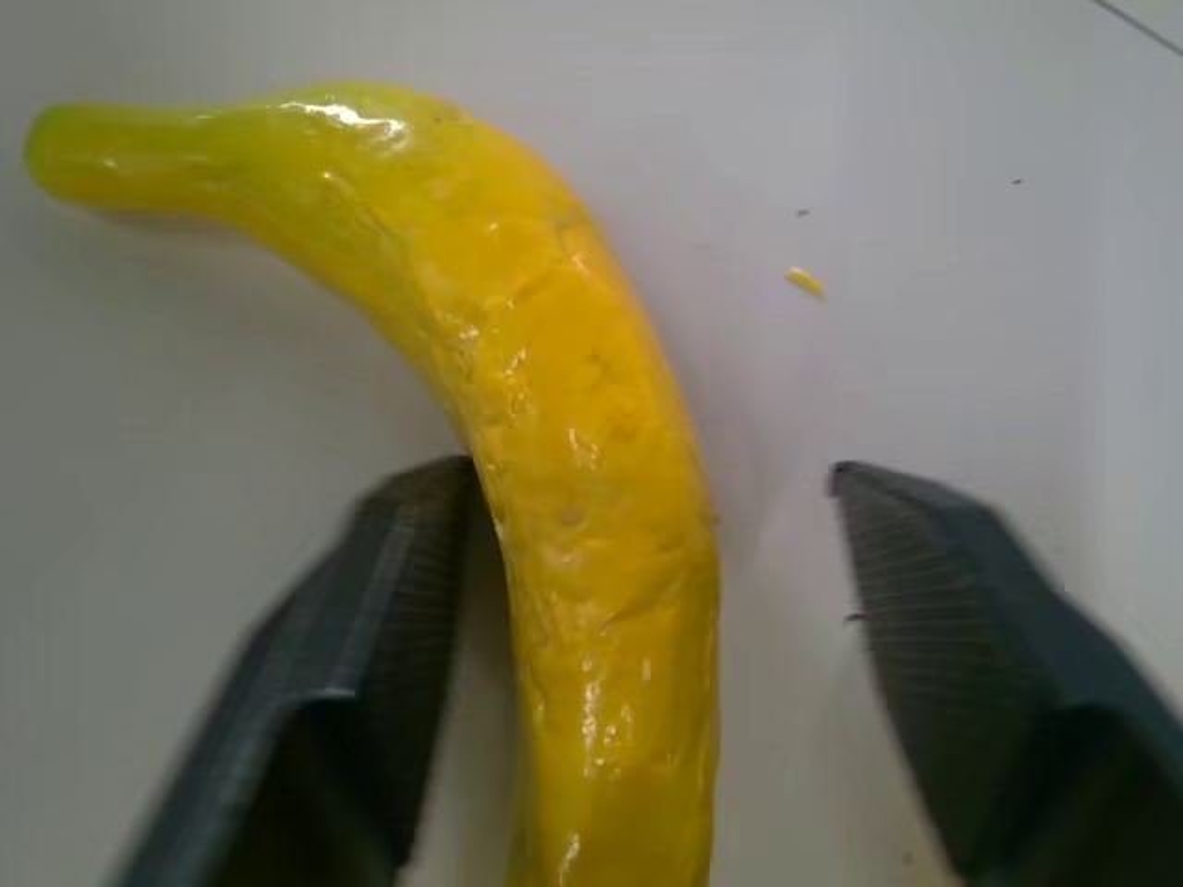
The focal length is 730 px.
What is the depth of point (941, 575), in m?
0.072
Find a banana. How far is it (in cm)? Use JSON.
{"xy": [572, 499], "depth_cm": 7.3}
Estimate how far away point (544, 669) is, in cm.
7.2
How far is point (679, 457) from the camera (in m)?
0.077
